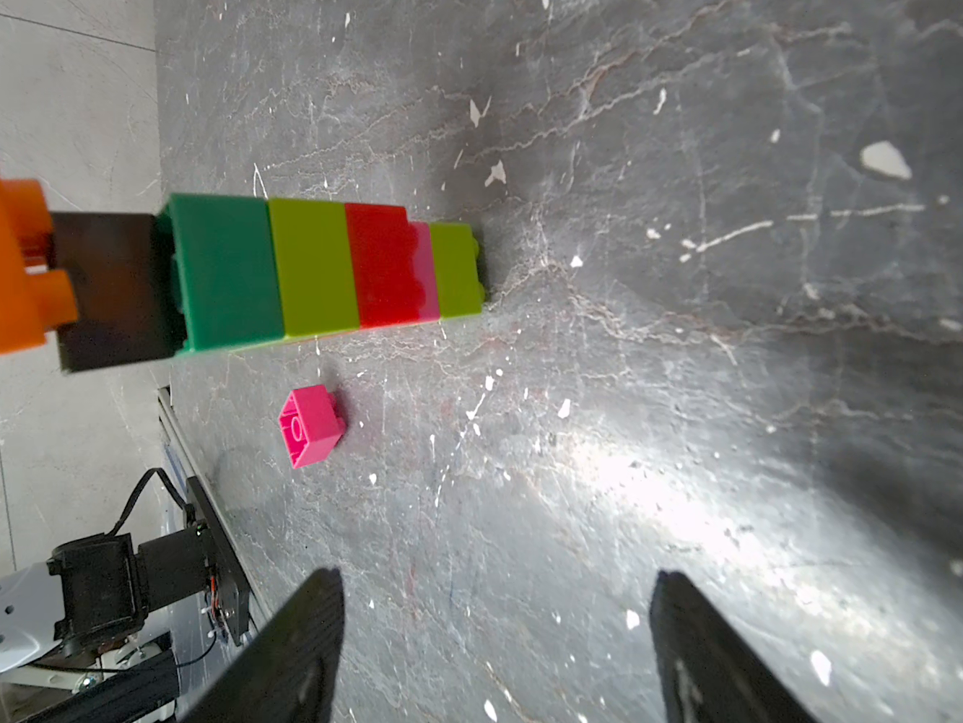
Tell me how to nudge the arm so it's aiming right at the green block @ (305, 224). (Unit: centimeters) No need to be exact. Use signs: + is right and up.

-5, 5

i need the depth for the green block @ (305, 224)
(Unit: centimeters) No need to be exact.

12

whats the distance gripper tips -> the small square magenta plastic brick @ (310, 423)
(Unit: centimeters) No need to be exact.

20

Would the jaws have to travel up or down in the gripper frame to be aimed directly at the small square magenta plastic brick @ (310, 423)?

down

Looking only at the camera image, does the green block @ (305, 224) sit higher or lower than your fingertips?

higher

